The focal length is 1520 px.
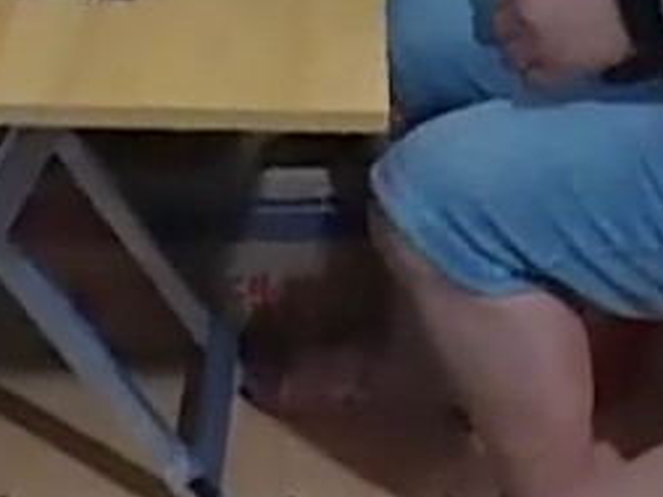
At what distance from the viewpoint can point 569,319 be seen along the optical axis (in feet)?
3.646

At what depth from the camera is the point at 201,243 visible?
1.528 metres

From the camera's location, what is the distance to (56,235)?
4.902 ft

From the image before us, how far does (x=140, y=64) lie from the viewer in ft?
3.975

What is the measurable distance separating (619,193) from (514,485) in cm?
29.6

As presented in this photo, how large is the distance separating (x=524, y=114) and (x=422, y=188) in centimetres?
9.0

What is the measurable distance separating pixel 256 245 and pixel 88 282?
0.173 metres

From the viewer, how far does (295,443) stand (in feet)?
4.784

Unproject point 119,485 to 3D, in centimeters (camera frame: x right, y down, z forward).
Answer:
(-19.9, 22.4, 145.7)

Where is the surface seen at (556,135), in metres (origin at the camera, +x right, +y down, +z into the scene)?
(0.158, -0.080, 1.057)

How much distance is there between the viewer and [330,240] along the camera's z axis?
151.9cm

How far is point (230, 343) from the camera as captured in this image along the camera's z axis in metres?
1.571

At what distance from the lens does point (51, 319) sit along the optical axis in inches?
49.75

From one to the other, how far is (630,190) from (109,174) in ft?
1.986

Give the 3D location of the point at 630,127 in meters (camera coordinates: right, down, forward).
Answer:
(0.207, -0.084, 1.039)

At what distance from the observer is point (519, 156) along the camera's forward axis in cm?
105.9
